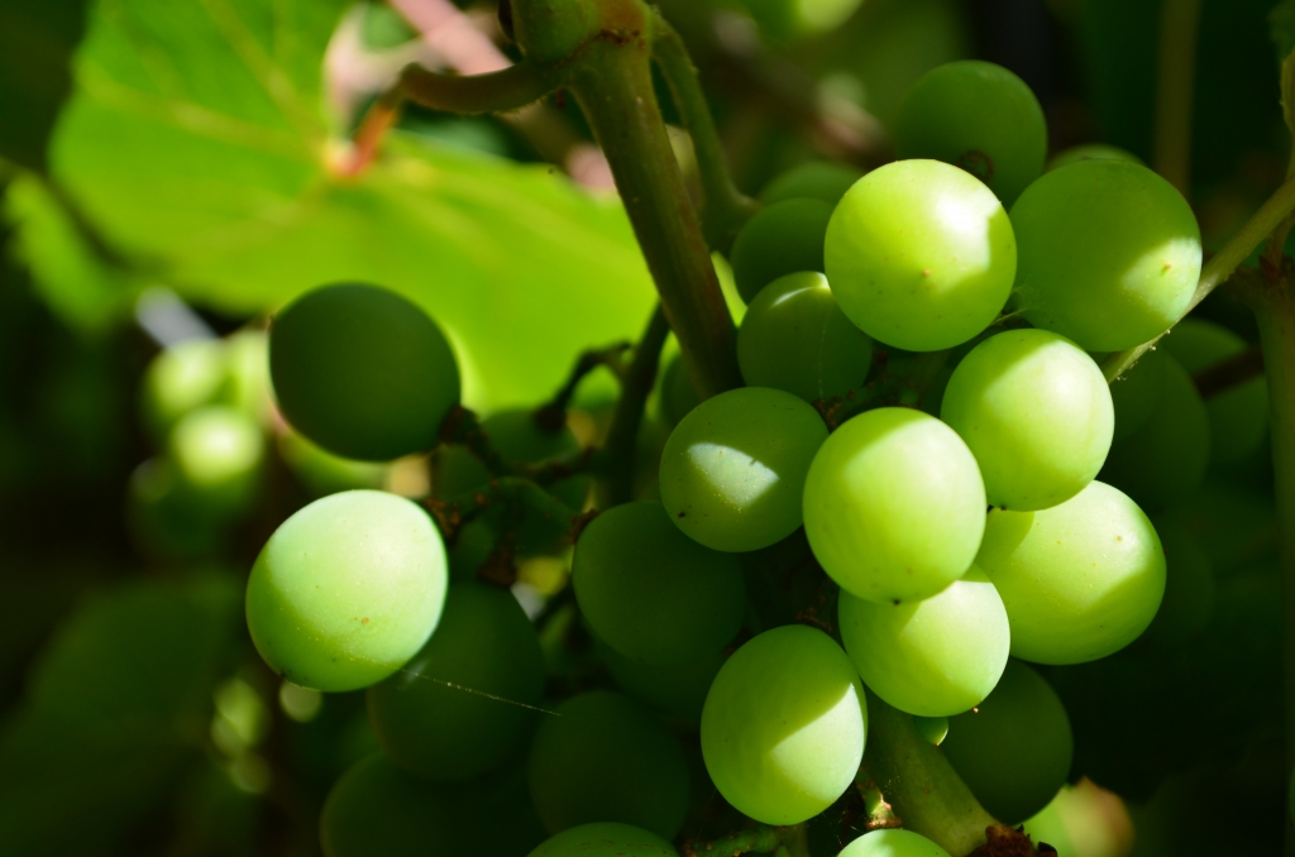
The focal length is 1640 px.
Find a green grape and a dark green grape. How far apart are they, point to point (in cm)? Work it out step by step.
Green grape: at (345, 589), depth ≈ 11.9 cm
Dark green grape: at (464, 689), depth ≈ 12.7 cm
Offset across the image ≈ 1.1 cm
Depth offset = 12.7 − 11.9 = 0.8 cm
Straight-line distance = √(offset across the image² + depth offset²) = √(1.1² + 0.8²) = 1.4 cm
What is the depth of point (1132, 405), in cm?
12.9
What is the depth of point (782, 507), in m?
0.113
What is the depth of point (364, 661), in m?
0.121
